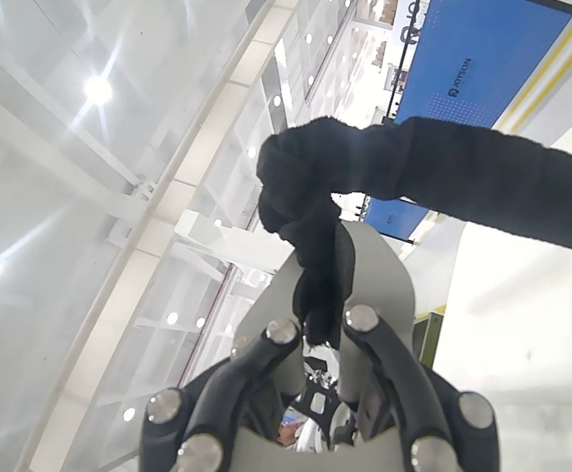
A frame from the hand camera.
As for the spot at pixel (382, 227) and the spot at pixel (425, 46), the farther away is the spot at pixel (382, 227).
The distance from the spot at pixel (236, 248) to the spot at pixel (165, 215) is 4.2 feet.
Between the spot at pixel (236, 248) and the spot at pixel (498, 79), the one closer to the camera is the spot at pixel (498, 79).
